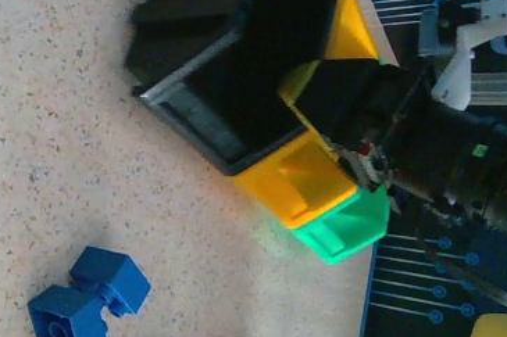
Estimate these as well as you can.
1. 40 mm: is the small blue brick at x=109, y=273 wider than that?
Nope
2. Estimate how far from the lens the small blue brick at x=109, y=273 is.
Roughly 287 mm
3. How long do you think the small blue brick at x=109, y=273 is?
Roughly 42 mm
